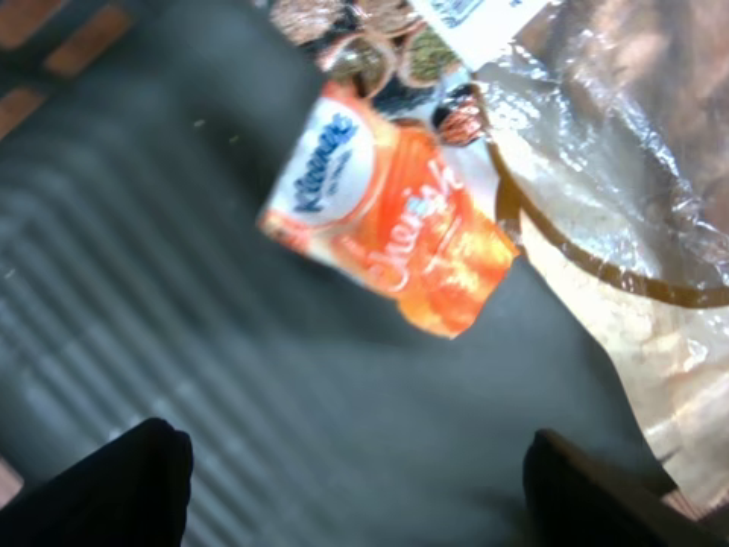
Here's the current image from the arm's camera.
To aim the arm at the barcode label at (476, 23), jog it 1.2in right and 2.9in up.
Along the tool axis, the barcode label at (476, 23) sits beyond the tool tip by 2.6in.
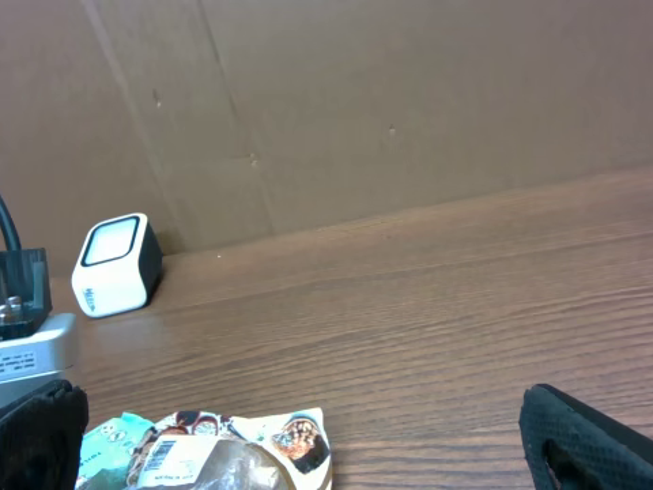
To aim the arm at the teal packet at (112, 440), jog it 5.9in left and 7.9in down.
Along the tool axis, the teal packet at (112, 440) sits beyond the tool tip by 6.5in.
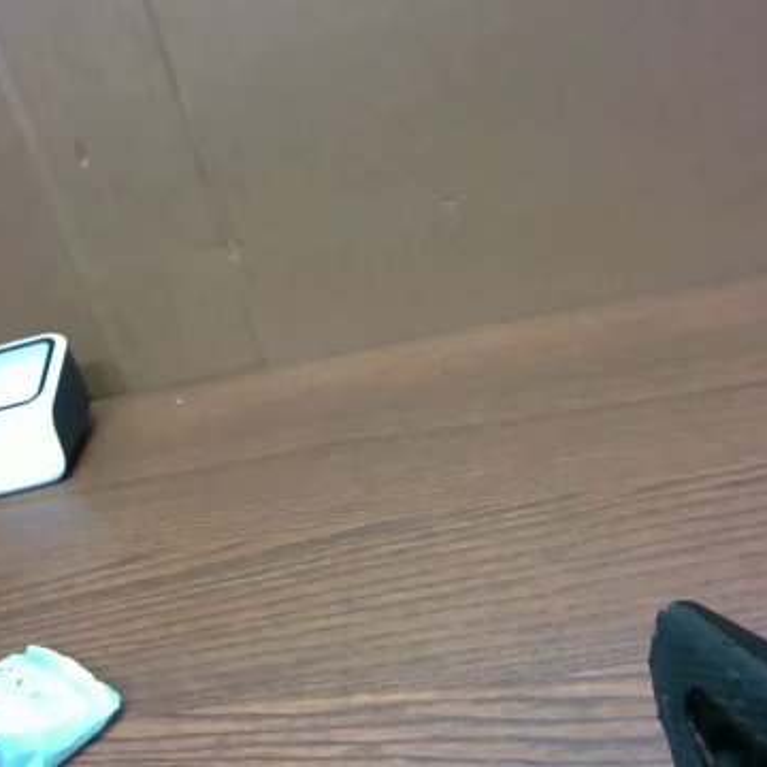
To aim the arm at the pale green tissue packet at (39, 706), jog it 5.2in left and 7.8in down.
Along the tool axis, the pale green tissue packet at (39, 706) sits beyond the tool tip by 6.1in.
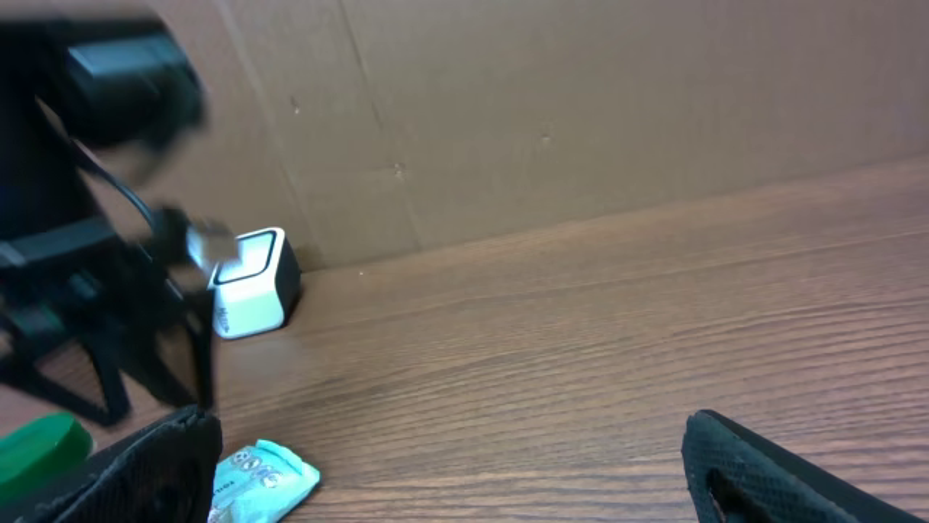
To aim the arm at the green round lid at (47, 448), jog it 10.9in left and 6.8in down.
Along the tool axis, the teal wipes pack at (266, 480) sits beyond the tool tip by 6.1in.
